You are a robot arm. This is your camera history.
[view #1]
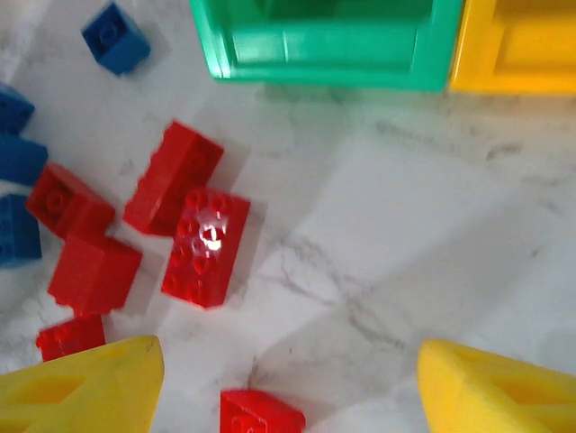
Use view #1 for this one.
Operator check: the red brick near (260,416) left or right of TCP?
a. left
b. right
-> a
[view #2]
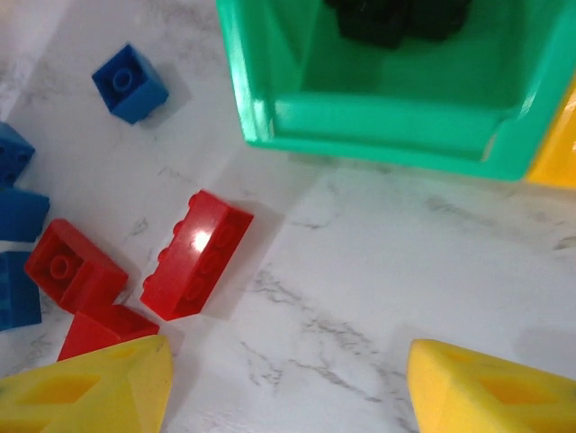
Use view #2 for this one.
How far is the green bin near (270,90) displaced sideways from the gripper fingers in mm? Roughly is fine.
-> left 9 millimetres
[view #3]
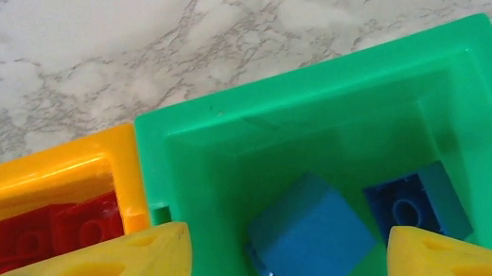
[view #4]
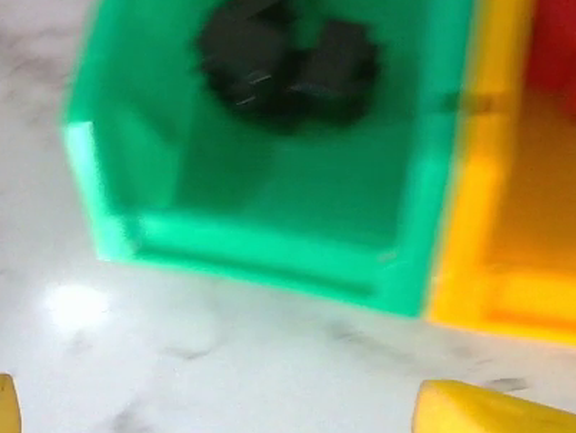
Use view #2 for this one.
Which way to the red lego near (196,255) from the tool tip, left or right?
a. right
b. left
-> b
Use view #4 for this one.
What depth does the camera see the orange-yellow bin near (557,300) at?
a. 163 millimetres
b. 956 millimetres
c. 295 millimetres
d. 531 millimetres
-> a
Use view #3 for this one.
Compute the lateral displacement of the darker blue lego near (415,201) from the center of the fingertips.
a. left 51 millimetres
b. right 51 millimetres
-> b
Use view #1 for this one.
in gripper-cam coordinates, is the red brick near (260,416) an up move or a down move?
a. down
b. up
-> a
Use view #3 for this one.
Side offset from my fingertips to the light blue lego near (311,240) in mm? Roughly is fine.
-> right 8 millimetres
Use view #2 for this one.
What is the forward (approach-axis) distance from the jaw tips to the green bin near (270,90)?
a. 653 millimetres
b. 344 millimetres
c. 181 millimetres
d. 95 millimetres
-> d
